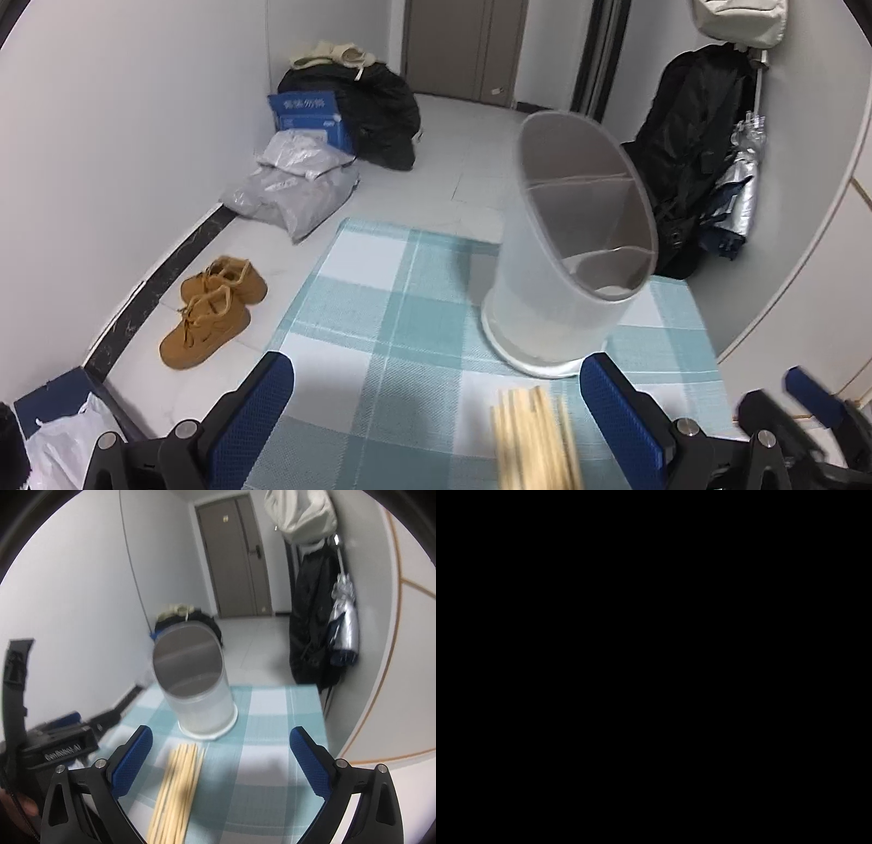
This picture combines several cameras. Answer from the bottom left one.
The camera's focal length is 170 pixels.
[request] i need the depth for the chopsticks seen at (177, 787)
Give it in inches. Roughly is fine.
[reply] Roughly 8 inches.
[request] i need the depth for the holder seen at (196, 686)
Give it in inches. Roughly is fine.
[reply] Roughly 9 inches.
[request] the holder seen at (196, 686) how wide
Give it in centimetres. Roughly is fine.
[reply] Probably around 10 centimetres.
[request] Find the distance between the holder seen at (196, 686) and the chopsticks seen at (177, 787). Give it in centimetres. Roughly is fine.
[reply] My estimate is 16 centimetres.
